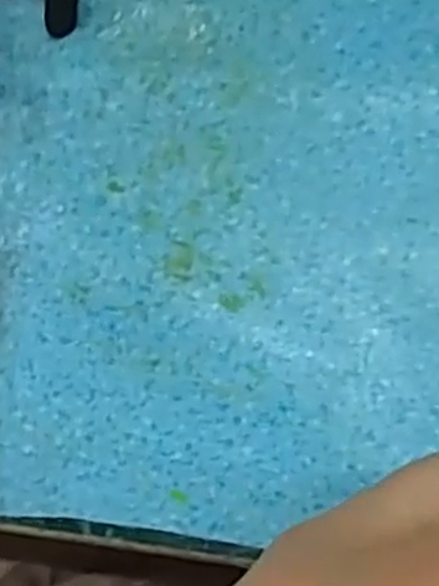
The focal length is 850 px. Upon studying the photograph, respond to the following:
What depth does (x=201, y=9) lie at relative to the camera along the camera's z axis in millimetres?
257

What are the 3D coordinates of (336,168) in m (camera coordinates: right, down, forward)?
(0.034, -0.036, 0.244)

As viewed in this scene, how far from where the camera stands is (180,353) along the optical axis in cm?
24.2

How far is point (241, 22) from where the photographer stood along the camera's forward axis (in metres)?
0.25

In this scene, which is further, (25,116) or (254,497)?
(25,116)

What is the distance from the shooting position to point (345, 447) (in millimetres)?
231

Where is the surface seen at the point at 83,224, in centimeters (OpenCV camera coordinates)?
(-4.0, -2.0, 25.3)

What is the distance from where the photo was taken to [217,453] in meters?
0.24

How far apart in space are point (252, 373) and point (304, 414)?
1.8 cm

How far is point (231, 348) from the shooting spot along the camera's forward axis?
240mm

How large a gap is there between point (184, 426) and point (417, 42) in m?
0.13

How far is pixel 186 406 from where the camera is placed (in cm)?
24.1

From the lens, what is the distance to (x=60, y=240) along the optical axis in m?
0.25

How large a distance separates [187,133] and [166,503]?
0.349 ft

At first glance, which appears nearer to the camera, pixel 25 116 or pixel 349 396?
pixel 349 396

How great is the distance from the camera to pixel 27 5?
267 mm

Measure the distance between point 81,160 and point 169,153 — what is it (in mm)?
27

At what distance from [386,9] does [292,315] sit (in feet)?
0.31

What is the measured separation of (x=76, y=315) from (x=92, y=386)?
0.02 meters

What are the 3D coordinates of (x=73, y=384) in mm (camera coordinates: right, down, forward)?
(-42, 26, 248)

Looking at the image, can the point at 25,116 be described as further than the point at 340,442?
Yes
